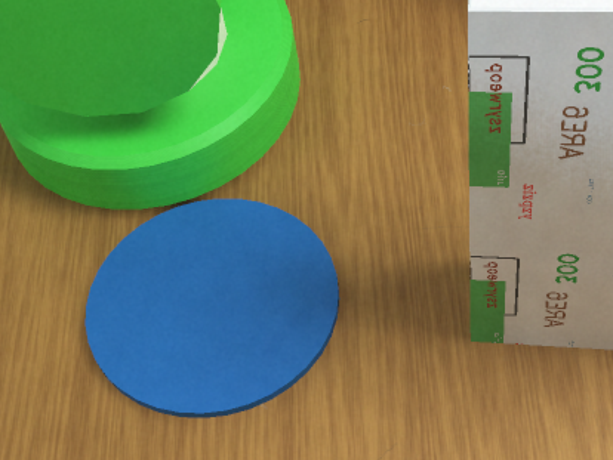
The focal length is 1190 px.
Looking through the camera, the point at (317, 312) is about 48 cm away.
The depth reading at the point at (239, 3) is 54 cm.
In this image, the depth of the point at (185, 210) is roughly 51 cm.
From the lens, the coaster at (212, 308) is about 48 cm away.
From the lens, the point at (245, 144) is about 51 cm away.
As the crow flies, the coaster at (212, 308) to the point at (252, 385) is 4 cm.
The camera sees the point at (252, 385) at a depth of 46 cm.
